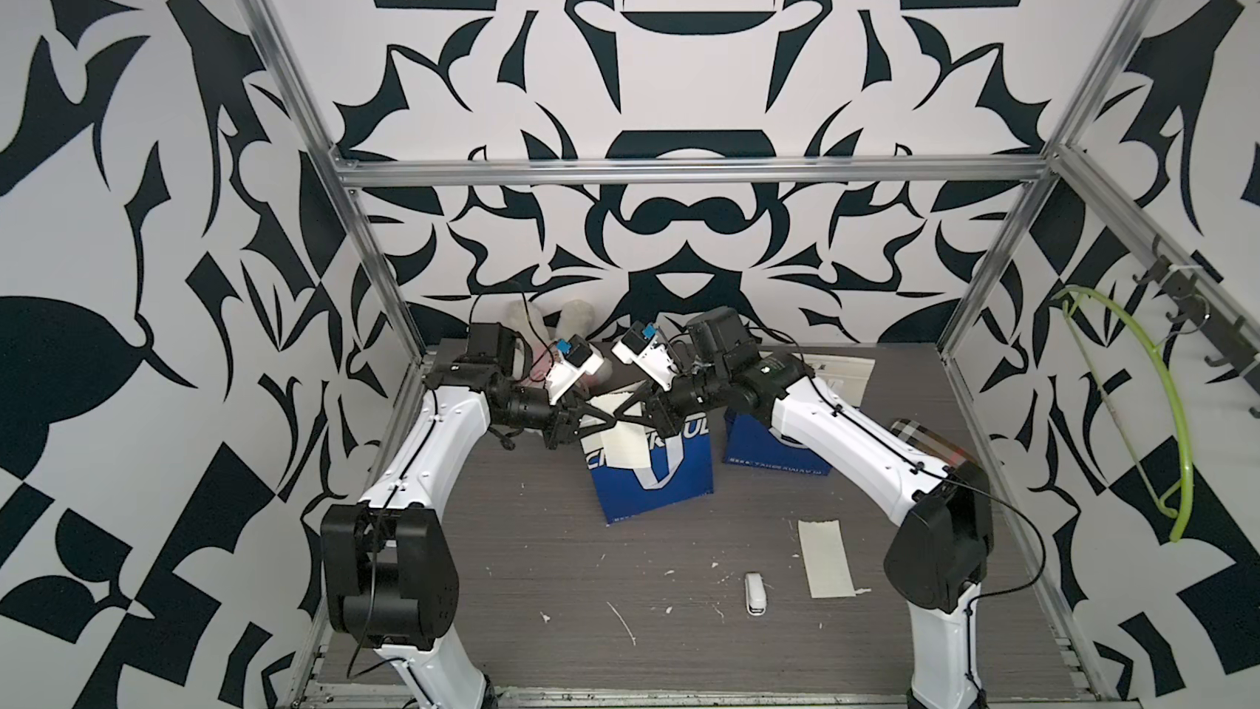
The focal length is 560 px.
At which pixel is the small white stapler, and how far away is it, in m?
(757, 602), 0.847 m
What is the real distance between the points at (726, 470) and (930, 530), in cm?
55.0
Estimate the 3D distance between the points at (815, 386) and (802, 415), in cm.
4.0
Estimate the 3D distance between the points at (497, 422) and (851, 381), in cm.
53.8
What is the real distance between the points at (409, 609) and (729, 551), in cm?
56.5
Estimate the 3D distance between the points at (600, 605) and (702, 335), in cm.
46.8
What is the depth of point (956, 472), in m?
0.526
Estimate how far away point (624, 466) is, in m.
0.845
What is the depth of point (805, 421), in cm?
59.1
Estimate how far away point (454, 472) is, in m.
0.566
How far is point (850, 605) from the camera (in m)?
0.881
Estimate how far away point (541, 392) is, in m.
0.752
